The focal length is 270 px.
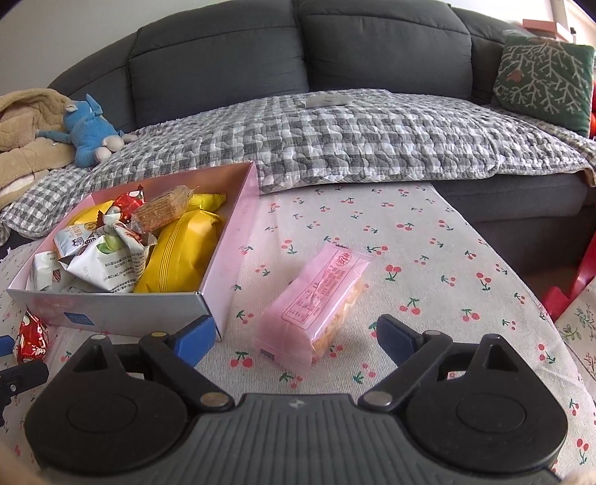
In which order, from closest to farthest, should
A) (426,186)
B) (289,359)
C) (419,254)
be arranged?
1. (289,359)
2. (419,254)
3. (426,186)

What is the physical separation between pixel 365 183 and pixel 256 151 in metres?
0.139

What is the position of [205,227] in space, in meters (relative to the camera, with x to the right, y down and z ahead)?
(-0.070, -0.020, 0.206)

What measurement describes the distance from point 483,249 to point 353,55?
71.0 cm

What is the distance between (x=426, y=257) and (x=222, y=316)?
16.2cm

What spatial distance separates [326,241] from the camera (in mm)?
238

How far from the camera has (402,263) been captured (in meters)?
0.206

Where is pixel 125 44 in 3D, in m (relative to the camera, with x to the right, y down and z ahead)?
(-0.624, -0.769, 0.649)

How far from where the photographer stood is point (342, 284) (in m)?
0.161

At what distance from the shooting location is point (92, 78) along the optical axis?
25.42 inches

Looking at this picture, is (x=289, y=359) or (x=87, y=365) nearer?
(x=87, y=365)

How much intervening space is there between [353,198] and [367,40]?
661 millimetres

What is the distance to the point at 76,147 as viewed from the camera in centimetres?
54.8

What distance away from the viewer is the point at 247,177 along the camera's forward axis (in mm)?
256

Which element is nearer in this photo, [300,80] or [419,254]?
[419,254]

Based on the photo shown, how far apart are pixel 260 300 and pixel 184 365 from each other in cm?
12.3

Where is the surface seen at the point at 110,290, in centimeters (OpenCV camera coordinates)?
(-13.1, 2.7, 16.5)

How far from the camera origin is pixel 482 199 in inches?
13.05

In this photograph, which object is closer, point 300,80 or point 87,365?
point 87,365

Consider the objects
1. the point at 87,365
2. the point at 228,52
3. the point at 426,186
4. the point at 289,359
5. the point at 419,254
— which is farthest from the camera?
the point at 228,52

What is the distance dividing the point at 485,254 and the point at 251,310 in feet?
0.653

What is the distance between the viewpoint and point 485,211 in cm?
35.0

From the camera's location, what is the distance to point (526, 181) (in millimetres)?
311
